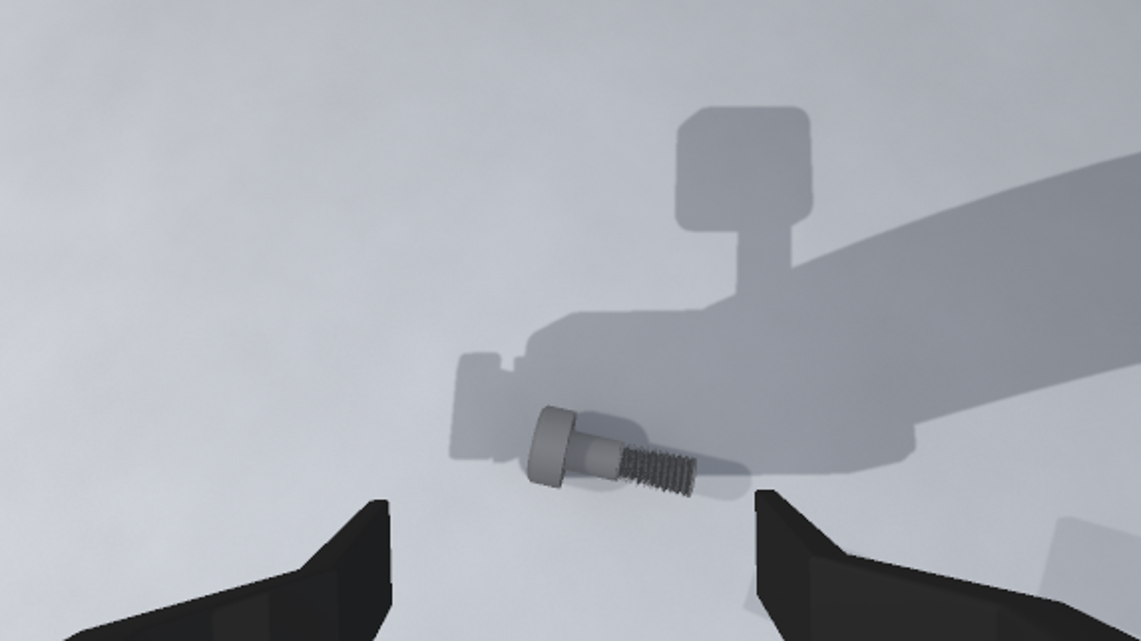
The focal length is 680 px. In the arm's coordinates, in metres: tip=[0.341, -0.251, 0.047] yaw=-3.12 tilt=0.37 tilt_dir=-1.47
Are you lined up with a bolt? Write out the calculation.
Bolt: pixel (600, 456)
Going straight down, the gripper lands at: (581, 540)
Error right in the image ≈ 0.005 m
Error up in the image ≈ 0.023 m
Image right, in the arm's axes = (cos(yaw), sin(yaw)) = (cos(-3.12), sin(-3.12)) = (-1.000, -0.022)
Image up, in the arm's axes = (-sin(yaw), cos(yaw)) = (0.022, -1.000)
Move = error right × image right + error up × image up = 0.005 × (-1.000, -0.022) + 0.023 × (0.022, -1.000) = (-0.004, -0.023) m
Goal = tip + move = (0.341, -0.251) + (-0.004, -0.023) = (0.337, -0.274) m
Distance to move = √((-0.004)² + (-0.023)²) = 0.023 m
Lined up (within 0.02 m)? 0.023 ≥ 0.02, so no
